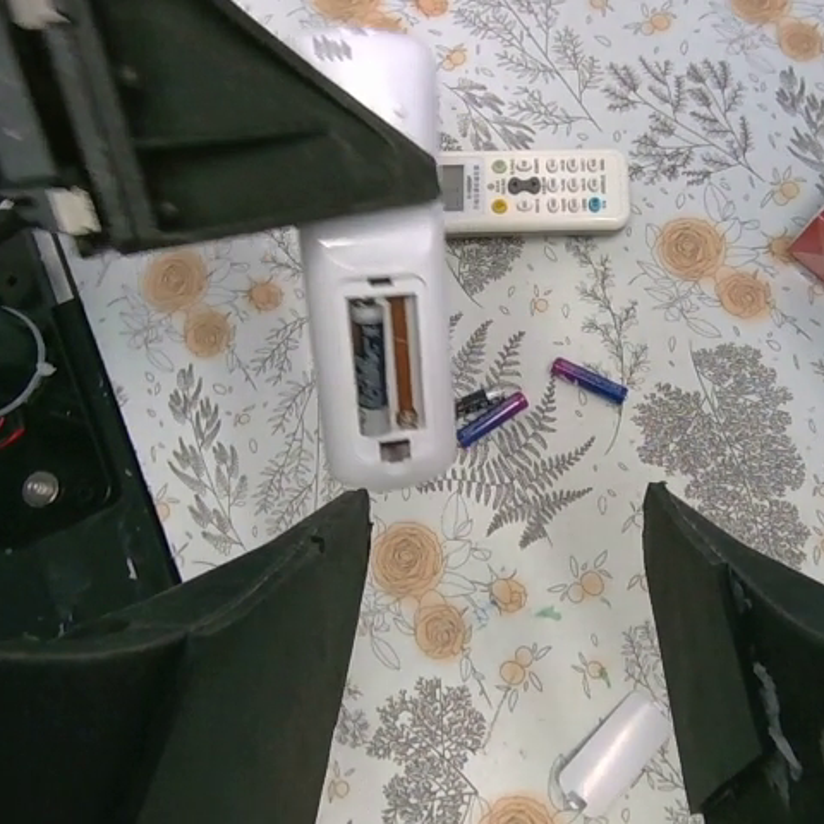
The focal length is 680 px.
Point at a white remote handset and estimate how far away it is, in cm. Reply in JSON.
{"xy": [376, 290], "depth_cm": 20.7}
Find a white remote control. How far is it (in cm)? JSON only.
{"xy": [498, 193], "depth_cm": 37.6}
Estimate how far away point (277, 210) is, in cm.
17.8
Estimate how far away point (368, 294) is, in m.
0.206
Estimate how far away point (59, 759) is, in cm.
5.4
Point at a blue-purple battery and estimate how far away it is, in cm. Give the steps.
Pixel: (586, 378)
Edges: (553, 363), (624, 397)
Apparent span = sqrt((624 - 553)^2 + (397 - 363)^2) = 79 px
Physical span ≈ 4.3 cm
Depth = focal length * physical span / apparent span = 680 * 4.3 / 79 = 37.0 cm
